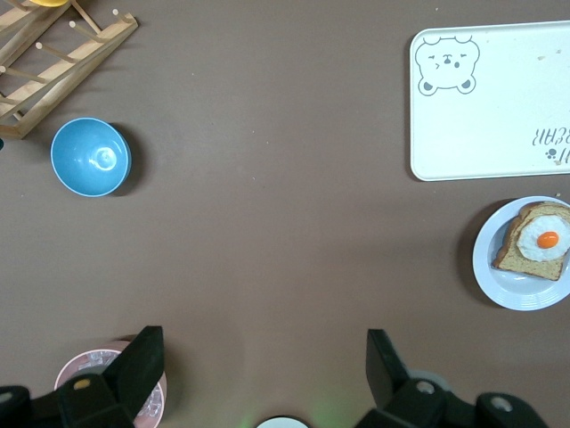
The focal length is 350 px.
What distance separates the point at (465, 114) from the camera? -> 63.0 centimetres
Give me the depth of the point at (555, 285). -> 65.2 centimetres
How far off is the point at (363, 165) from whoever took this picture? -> 64.6 centimetres
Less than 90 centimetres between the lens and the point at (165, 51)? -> yep
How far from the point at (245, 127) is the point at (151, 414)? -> 57.6 centimetres
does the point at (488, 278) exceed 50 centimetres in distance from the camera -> yep
